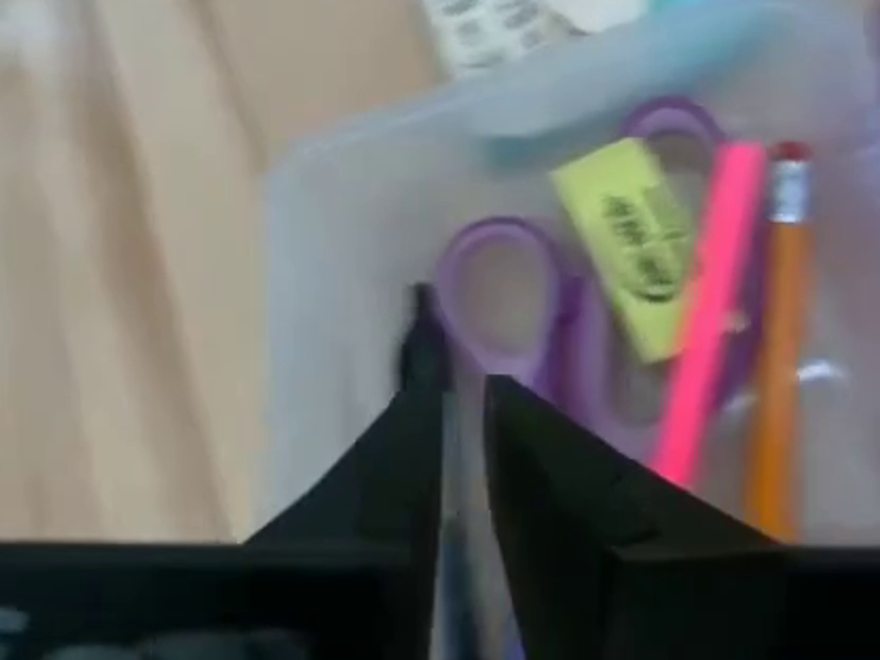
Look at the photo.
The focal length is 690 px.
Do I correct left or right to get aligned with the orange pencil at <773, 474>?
right
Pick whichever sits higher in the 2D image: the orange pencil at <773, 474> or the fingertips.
the fingertips
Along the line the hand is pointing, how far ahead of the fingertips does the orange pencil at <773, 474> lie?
15mm
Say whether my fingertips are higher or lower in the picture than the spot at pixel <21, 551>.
higher
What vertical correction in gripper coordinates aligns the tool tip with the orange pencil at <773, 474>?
down by 25mm
